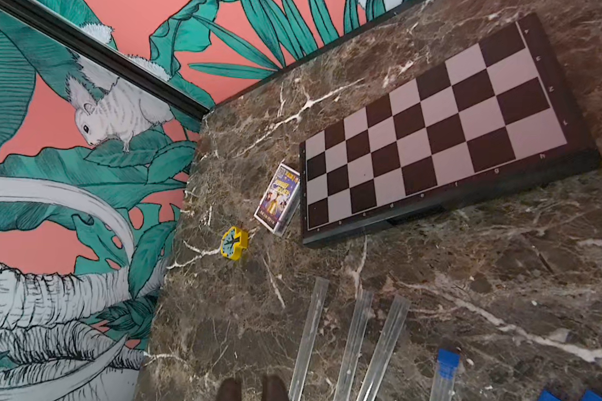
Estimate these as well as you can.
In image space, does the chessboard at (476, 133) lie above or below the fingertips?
above
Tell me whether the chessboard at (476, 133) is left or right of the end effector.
right
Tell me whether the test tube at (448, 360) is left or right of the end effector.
right
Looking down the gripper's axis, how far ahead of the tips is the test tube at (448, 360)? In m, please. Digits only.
0.143
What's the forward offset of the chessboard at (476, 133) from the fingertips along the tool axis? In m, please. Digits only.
0.249
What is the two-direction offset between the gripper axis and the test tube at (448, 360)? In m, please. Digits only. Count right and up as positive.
(0.166, -0.168)
